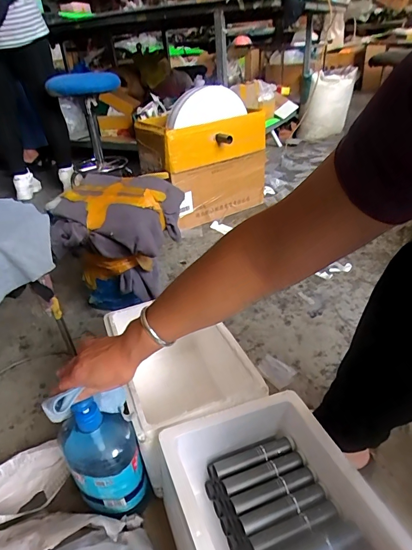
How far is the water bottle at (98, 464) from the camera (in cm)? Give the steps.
Opposite edges: (84, 399), (123, 515)
Physical size ≈ 18.2 cm
Size in the image = √((123 − 84)² + (515 − 399)²) = 122 px
Focal length ≈ 370 px
Distance = focal length × physical size ÷ size in the image = 370 × 18.2 ÷ 122 = 55.2 cm
